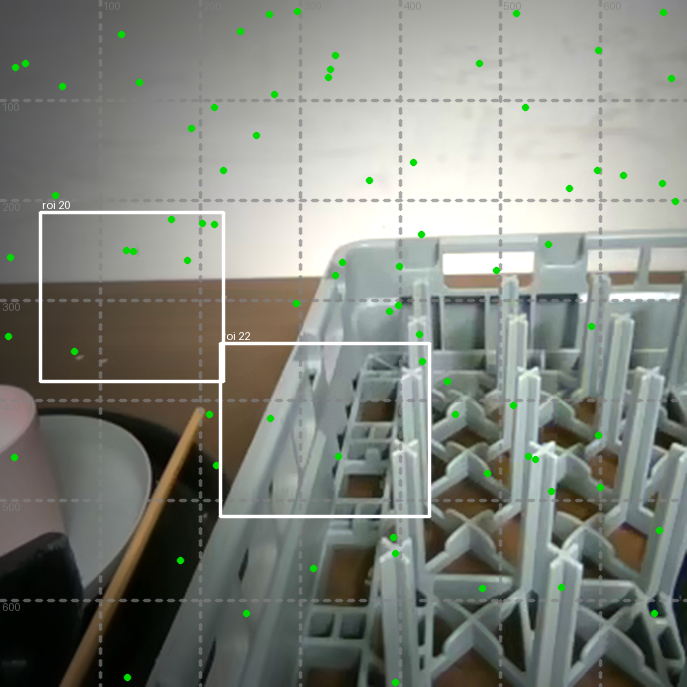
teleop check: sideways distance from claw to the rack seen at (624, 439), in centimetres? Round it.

12 cm right

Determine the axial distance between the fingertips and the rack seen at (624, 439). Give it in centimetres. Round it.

18 cm

